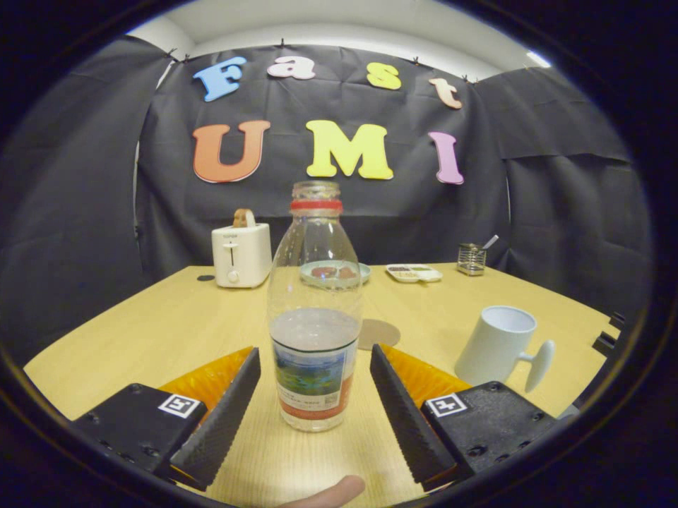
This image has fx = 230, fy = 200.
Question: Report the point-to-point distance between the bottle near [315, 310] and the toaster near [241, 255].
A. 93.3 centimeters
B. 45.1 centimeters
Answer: B

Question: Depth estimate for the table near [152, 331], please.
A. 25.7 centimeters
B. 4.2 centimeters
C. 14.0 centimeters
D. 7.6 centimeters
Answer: A

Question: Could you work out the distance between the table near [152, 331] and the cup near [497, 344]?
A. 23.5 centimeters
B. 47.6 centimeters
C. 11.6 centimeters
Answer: B

